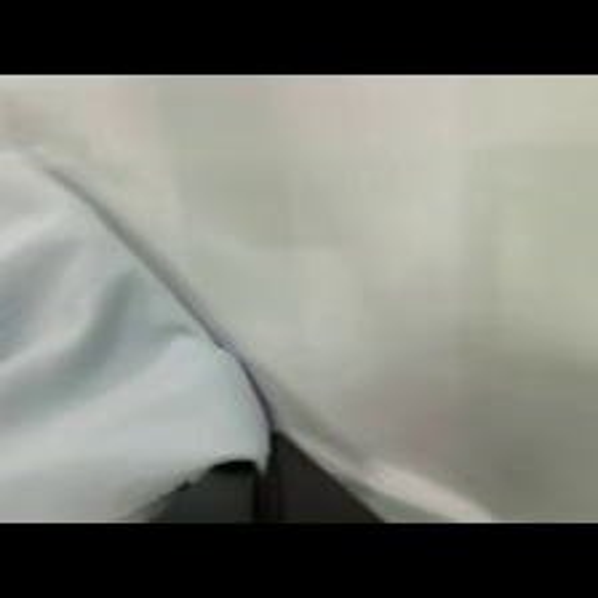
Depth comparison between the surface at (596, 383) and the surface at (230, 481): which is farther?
the surface at (230, 481)
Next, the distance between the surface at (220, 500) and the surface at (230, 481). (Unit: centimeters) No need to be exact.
roughly 1 centimeter
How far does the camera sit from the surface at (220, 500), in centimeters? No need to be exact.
roughly 14 centimeters
